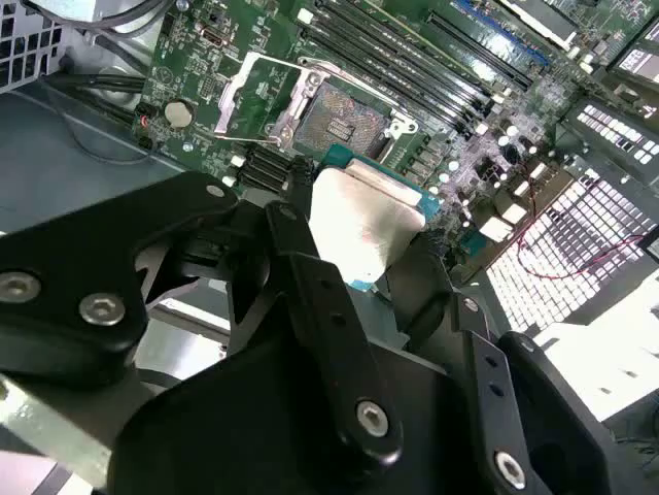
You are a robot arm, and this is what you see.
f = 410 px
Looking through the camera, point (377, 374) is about 2.7 in away.
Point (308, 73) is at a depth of 11.3 in.
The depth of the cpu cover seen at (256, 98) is 12.0 in.
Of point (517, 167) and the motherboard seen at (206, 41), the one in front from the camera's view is the motherboard seen at (206, 41).
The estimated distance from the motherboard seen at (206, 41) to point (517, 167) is 10.0 in.
